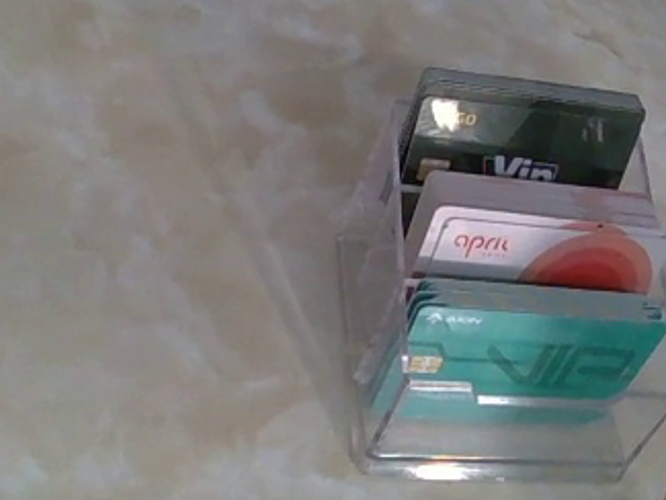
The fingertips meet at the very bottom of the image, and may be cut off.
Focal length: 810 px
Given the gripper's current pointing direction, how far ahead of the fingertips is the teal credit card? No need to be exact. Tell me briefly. The teal credit card: 149 millimeters.
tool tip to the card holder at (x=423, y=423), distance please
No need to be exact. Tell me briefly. 208 millimeters.
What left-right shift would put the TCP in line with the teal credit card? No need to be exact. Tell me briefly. Estimate: 76 millimeters right.
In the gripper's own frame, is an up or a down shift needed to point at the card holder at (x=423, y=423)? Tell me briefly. The gripper should go down.
